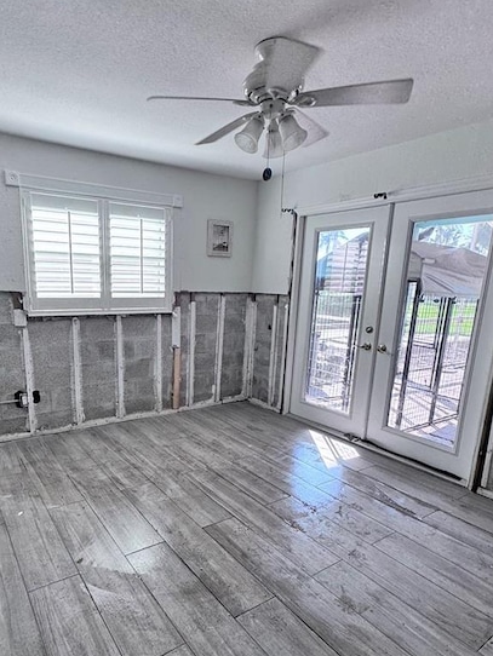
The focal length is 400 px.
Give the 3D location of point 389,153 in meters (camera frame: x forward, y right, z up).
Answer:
(3.52, 1.07, 1.32)

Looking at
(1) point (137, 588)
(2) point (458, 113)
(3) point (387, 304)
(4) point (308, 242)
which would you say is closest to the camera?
(1) point (137, 588)

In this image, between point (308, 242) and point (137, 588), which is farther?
point (308, 242)

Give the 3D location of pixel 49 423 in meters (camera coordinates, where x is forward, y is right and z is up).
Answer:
(3.41, -1.81, -0.88)

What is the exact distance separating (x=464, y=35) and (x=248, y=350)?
10.8ft

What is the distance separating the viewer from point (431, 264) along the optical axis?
3.33m

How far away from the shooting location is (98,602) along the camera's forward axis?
1603 millimetres

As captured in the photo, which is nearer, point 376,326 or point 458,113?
point 458,113

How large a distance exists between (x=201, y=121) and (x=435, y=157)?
1.67m

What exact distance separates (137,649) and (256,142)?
2.50m

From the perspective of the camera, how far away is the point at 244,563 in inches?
77.3

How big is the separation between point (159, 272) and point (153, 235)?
355 millimetres

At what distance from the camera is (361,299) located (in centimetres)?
374

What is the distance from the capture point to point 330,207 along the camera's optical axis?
3910 mm

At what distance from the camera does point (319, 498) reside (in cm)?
269

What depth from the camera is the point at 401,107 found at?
275 centimetres

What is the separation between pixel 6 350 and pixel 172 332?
1.60m

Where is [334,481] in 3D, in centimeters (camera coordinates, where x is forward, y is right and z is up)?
(295, 63, -114)

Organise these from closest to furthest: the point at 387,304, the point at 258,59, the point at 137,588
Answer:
the point at 137,588
the point at 258,59
the point at 387,304

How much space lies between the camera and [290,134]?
7.53ft

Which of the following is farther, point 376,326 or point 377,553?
point 376,326

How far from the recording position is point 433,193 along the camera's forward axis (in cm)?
326

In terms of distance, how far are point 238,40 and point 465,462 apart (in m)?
2.97
